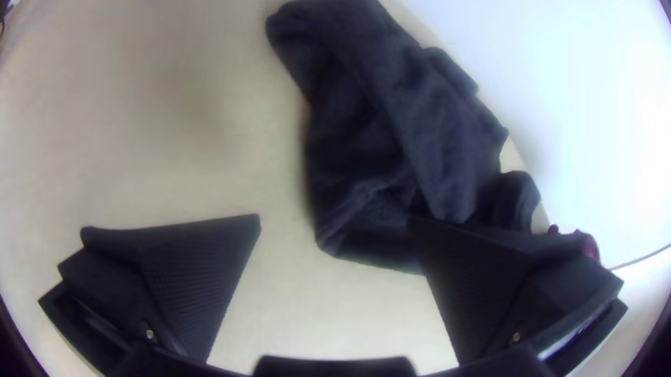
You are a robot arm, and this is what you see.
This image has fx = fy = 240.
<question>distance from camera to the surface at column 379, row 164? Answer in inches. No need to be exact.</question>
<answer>6</answer>
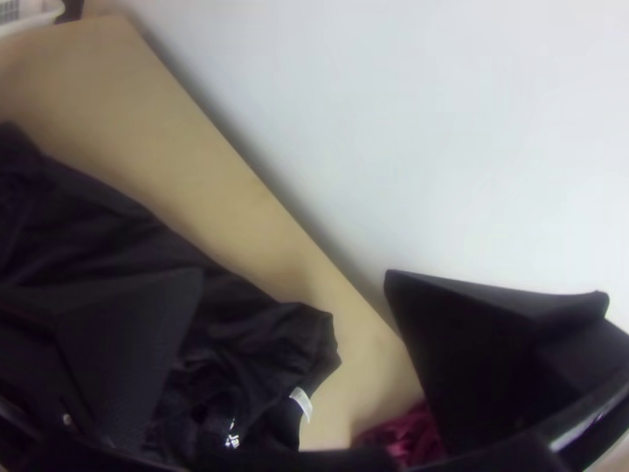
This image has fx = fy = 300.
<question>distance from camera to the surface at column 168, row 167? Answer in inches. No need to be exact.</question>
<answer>15</answer>
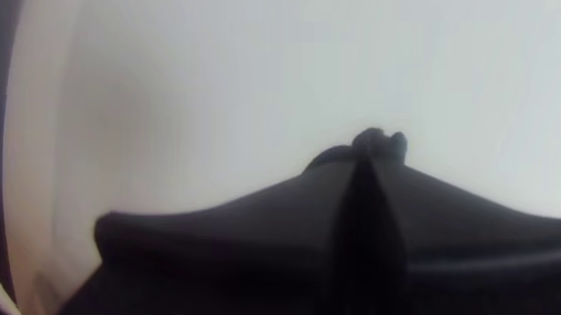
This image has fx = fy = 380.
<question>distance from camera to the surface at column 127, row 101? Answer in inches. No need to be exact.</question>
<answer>31</answer>
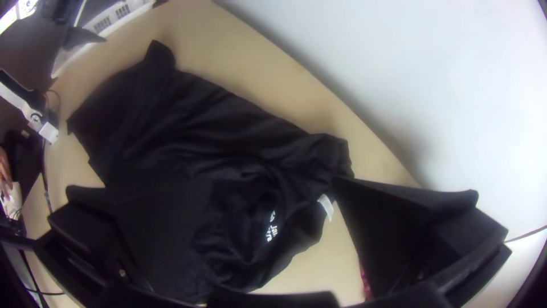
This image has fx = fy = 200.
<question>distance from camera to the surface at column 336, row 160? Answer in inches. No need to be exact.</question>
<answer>13</answer>
